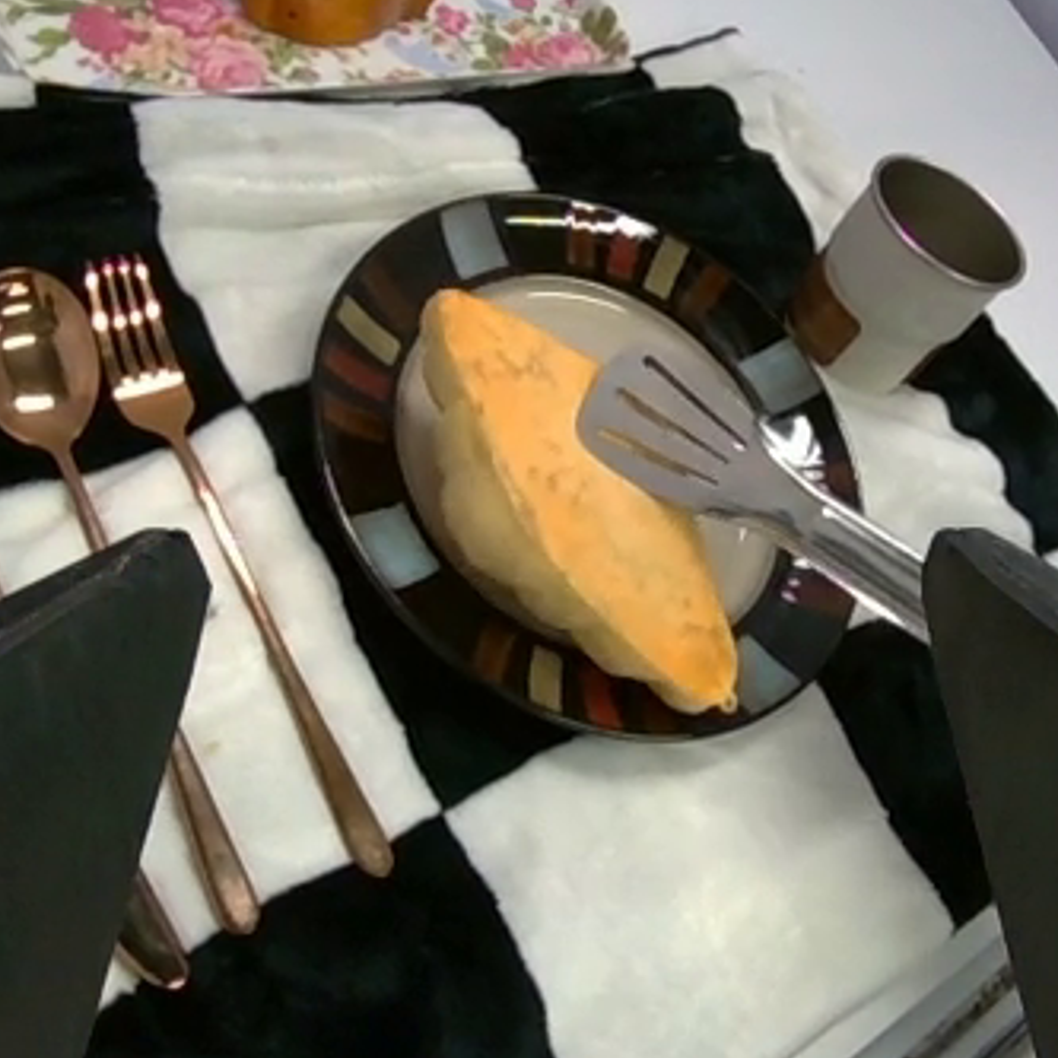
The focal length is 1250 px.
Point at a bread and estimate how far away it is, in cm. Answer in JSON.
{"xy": [602, 560], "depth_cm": 39.4}
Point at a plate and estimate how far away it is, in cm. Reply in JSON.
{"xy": [586, 271], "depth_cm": 50.0}
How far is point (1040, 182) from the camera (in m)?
0.75
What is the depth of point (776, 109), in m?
0.64
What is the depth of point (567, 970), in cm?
36.3
